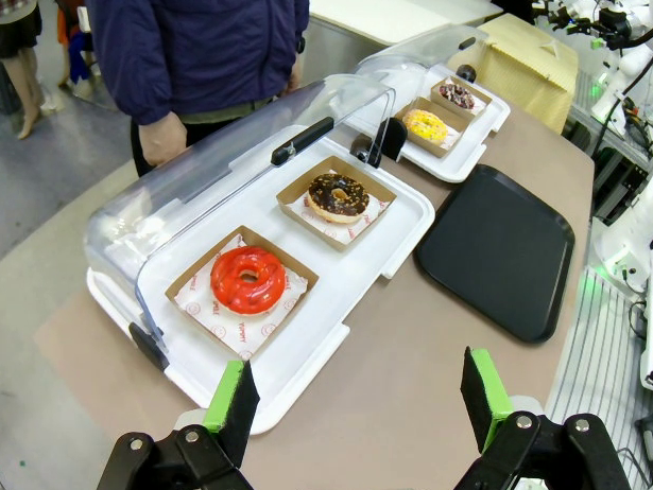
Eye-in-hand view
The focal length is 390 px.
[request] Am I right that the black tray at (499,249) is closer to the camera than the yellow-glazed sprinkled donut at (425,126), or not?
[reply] yes
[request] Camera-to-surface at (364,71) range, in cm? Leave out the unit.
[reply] 64.3
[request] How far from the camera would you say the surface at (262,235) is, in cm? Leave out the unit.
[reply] 54.6
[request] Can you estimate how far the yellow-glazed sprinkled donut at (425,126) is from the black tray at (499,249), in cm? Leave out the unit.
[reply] 29.0
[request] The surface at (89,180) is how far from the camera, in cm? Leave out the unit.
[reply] 173.9
